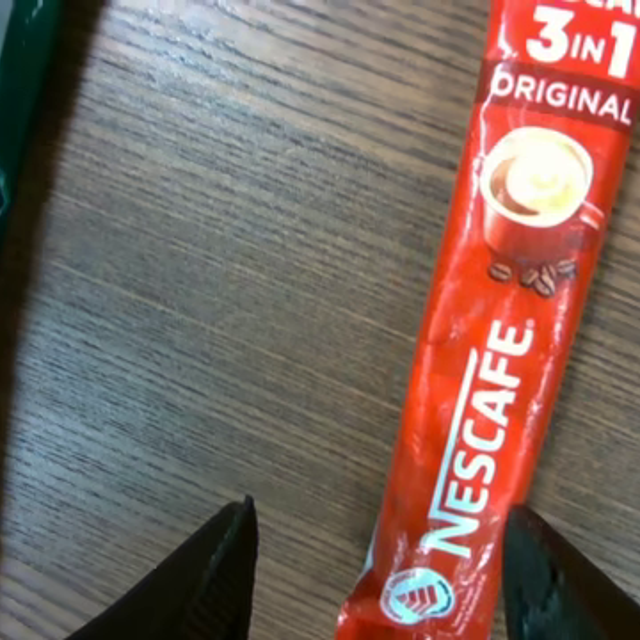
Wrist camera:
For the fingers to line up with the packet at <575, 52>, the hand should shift 3 centimeters to the right.
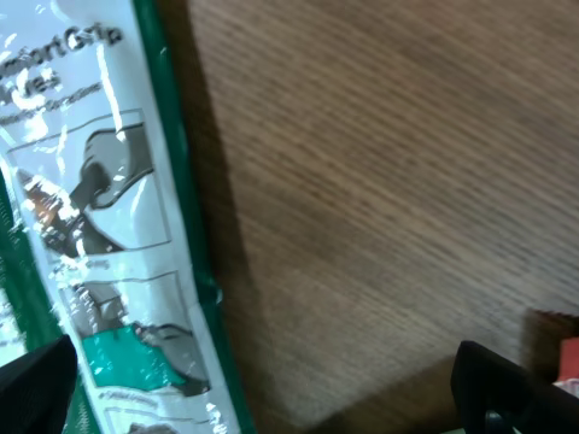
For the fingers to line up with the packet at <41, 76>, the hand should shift 6 centimeters to the left.
